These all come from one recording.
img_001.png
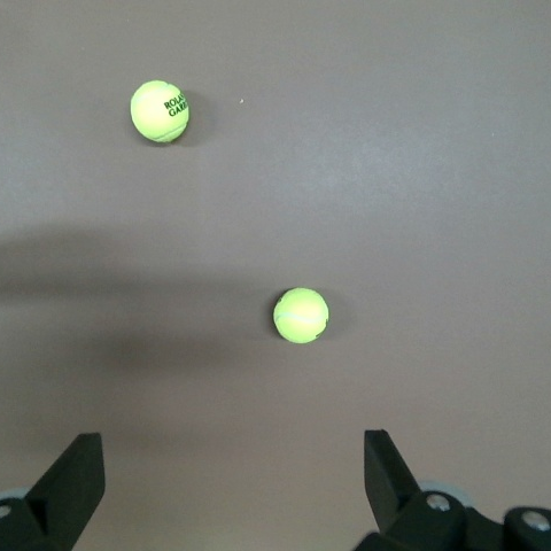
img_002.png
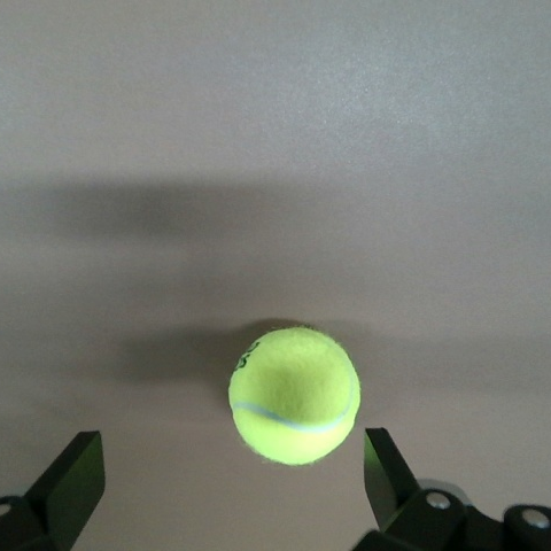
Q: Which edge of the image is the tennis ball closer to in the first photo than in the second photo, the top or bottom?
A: top
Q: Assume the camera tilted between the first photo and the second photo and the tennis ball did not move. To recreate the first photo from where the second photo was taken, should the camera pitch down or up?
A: down
